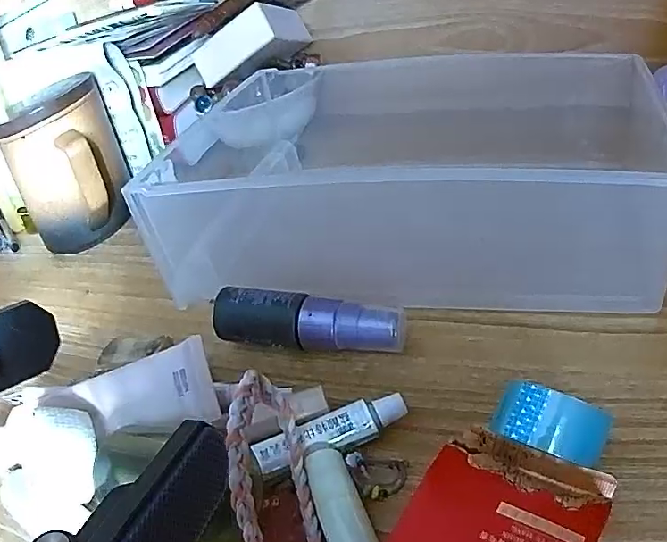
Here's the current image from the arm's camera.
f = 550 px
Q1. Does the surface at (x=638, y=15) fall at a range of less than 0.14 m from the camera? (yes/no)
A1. no

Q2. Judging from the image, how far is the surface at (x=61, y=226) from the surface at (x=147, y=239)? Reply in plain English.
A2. The 3D distance between the surface at (x=61, y=226) and the surface at (x=147, y=239) comes to 0.145 m.

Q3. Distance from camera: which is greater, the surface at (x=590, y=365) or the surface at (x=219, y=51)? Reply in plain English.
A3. Measured from the camera, the farther of the surface at (x=590, y=365) and the surface at (x=219, y=51) is the surface at (x=219, y=51).

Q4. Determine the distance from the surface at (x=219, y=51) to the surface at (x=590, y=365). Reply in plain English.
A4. A string stretched from the surface at (x=219, y=51) to the surface at (x=590, y=365) would measure 0.346 m.

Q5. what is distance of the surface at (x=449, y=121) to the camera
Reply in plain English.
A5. From the lens, the surface at (x=449, y=121) is about 0.346 m away.

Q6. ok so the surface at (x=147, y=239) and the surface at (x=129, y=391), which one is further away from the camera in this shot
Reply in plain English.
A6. Between the surface at (x=147, y=239) and the surface at (x=129, y=391), the one lying at greater depth is the surface at (x=147, y=239).

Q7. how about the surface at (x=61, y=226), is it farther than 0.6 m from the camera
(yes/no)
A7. no

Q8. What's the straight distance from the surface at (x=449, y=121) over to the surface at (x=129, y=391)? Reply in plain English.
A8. The segment joining the surface at (x=449, y=121) and the surface at (x=129, y=391) has a length of 0.254 m.

